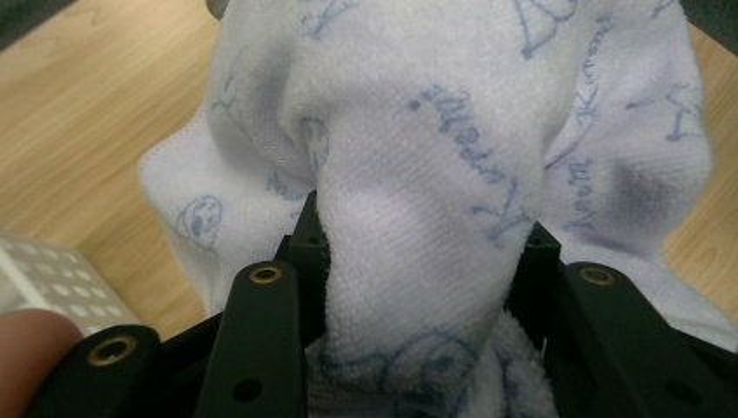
Hey, which is nearer the camera, pixel x=68, y=242 or pixel x=429, y=136?

pixel x=429, y=136

Say which is nearer to the lens: pixel x=439, y=276 or pixel x=114, y=235.

pixel x=439, y=276

I want to know how far pixel x=439, y=276 is from pixel x=669, y=401. Answer in mm.

35

I'd like the distance from the camera to pixel x=20, y=194. Answer in mm.

257

Please tell me the depth of pixel x=669, y=401 as seen from the camera. Answer in mm.

46

